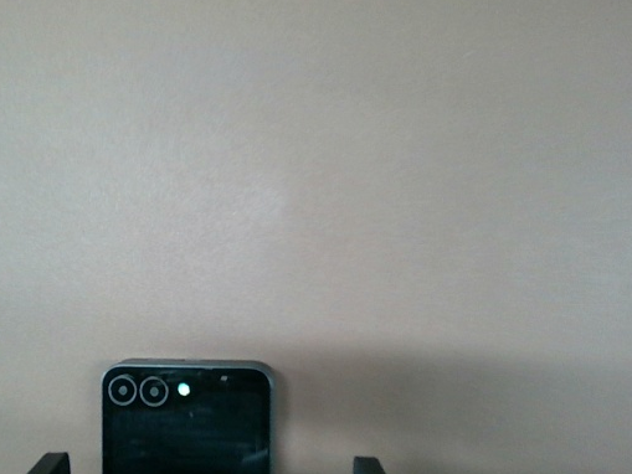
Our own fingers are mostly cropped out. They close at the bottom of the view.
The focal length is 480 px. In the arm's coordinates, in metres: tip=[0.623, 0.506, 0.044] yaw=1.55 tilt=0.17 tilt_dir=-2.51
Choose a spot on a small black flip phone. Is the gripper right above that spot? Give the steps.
Small black flip phone: at (185, 465)
Where the gripper would land: (227, 443)
Offset right in the picture ≈ -0.018 m
Offset up in the picture ≈ -0.009 m
Picture right, in the arm's axes = (cos(yaw), sin(yaw)) = (cos(1.55), sin(1.55)) = (0.021, 1.000)
Picture up, in the arm's axes = (-sin(yaw), cos(yaw)) = (-1.000, 0.021)
Move = offset right · picture right + offset up · picture up = -0.018 · (0.021, 1.000) + (-0.009) · (-1.000, 0.021) = (0.009, -0.018) m
New position = tip + move = (0.623, 0.506) + (0.009, -0.018) = (0.632, 0.488) m
Distance to move = √(0.009² + (-0.018)²) = 0.02012 m
Lined up (within 0.02 m)? 0.02012 ≥ 0.02, so no
